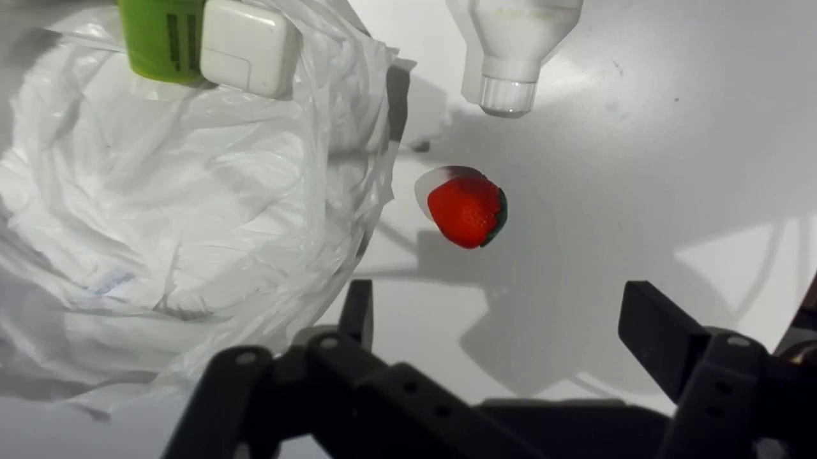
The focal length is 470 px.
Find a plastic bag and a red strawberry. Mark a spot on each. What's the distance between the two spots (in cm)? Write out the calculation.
Plastic bag: pixel (194, 196), depth ≈ 31.6 cm
Red strawberry: pixel (466, 201), depth ≈ 26.8 cm
Difference across the image ≈ 17.8 cm
Depth difference = 31.6 - 26.8 = 4.8 cm
Total distance = √(difference across the image² + depth difference²) = √(17.8² + 4.8²) = 18.4 cm
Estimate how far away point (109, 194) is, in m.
0.32
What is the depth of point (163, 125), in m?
0.30
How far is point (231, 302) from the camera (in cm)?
33.6
